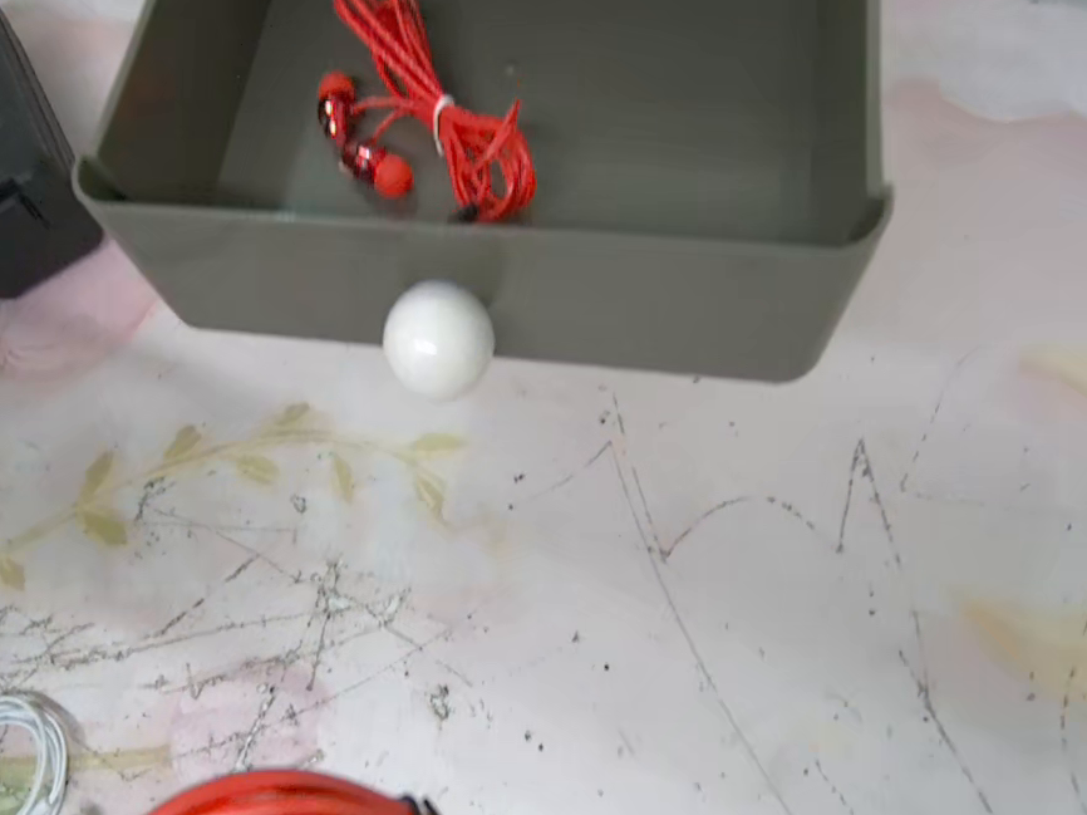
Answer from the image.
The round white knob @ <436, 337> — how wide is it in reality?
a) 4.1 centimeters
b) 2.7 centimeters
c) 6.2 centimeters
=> b
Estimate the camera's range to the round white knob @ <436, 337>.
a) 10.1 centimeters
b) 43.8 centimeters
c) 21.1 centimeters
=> c
